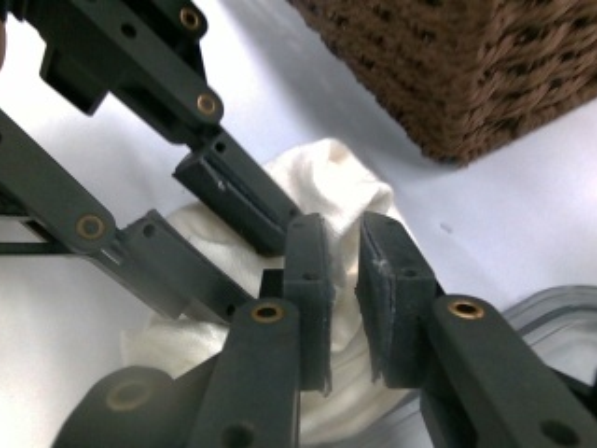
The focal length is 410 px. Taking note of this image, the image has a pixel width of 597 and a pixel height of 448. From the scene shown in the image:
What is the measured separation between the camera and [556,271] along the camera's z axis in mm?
129

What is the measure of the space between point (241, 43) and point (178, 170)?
0.421ft

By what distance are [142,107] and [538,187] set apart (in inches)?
5.33

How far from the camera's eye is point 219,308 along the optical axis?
0.290ft

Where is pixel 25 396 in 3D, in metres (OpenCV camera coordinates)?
(-0.089, 0.057, 0.133)

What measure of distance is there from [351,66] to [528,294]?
0.388ft

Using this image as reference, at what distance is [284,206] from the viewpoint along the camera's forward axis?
102 millimetres

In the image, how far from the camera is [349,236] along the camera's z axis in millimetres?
96

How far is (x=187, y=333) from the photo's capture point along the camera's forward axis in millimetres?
95

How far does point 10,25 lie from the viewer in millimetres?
254

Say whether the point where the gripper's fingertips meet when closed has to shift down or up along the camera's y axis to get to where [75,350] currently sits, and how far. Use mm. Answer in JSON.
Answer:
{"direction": "down", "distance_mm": 37}

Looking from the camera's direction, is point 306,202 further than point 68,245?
Yes

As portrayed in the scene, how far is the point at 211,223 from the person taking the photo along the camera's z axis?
0.112m

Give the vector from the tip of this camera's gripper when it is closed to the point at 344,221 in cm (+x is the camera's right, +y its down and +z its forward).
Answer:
(0.0, -0.7, -1.7)

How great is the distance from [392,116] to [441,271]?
0.225 ft

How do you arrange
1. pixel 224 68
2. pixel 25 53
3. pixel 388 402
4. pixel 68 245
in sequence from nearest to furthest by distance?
pixel 68 245
pixel 388 402
pixel 224 68
pixel 25 53

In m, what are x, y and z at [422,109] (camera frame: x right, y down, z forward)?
(0.045, -0.041, 0.145)

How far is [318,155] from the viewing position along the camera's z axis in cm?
10.2

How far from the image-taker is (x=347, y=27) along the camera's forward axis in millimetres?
171

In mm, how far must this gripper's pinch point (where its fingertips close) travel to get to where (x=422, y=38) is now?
74

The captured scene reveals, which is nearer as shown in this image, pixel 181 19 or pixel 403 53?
pixel 181 19

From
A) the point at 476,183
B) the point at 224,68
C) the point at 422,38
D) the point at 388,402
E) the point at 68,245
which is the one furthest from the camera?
the point at 224,68

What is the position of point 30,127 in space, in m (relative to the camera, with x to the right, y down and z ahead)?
(-0.133, -0.048, 0.202)

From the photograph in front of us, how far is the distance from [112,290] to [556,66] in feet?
0.567

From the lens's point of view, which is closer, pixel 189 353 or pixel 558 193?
pixel 189 353

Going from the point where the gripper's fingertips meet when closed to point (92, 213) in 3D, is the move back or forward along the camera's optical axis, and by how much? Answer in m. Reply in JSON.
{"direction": "back", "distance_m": 0.031}

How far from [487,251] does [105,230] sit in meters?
0.117
